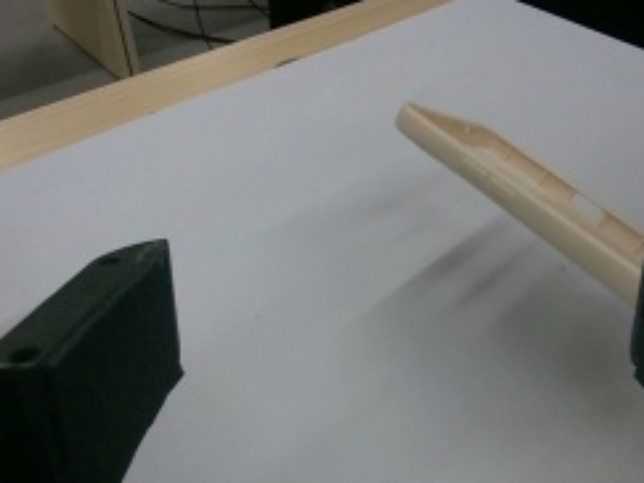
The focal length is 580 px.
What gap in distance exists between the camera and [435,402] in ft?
0.85

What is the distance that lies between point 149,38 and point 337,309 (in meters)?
1.85

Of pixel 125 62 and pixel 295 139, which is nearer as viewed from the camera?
pixel 295 139

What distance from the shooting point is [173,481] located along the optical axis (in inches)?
9.25

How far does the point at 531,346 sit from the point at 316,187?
0.536 feet

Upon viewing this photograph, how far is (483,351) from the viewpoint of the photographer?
27.9cm

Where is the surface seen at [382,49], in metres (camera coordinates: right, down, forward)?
(0.054, -0.170, 0.502)

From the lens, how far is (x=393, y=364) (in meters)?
0.27

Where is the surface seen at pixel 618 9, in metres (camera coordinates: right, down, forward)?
(0.555, -0.434, 1.025)

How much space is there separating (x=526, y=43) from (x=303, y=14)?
1.16 metres

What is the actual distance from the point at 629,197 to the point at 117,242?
1.041 feet

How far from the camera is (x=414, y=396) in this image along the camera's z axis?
0.26 metres

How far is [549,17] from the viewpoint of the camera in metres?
0.55

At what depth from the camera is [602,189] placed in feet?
1.20

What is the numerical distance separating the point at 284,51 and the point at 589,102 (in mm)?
274

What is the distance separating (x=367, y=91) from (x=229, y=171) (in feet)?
0.46

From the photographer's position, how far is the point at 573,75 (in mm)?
470

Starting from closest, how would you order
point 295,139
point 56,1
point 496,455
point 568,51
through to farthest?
point 496,455 → point 295,139 → point 568,51 → point 56,1

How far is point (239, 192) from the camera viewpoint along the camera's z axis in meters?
0.36

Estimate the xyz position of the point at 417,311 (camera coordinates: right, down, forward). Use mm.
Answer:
(50, 36, 297)

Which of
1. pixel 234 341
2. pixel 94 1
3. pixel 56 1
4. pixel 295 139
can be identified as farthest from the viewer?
pixel 56 1

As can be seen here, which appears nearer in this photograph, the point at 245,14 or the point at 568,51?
the point at 568,51

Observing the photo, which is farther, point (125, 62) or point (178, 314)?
point (125, 62)
